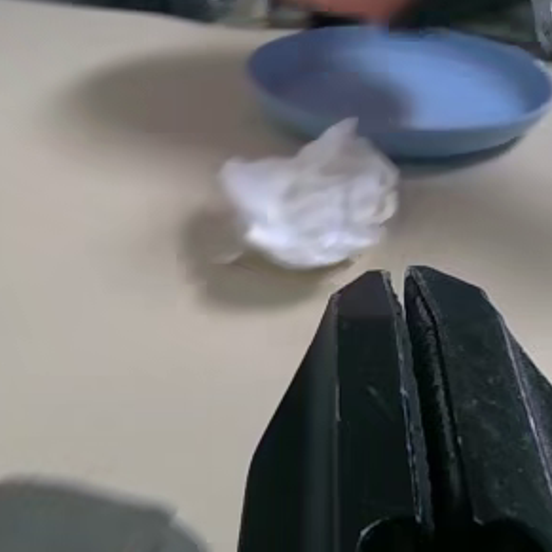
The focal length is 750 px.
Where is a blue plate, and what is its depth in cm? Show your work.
Position in the image: (427, 95)
Edges: (255, 83), (550, 103)
Span in pixels = √((550 - 255)² + (103 - 83)²) = 296 px
Physical span ≈ 17.3 cm
Distance = focal length × physical span / span in pixels = 750 × 17.3 / 296 = 43.8 cm
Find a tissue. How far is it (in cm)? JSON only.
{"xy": [313, 209], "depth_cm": 29.2}
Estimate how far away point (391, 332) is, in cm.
7.7
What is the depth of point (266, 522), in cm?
6.1
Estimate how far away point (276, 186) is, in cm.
30.2
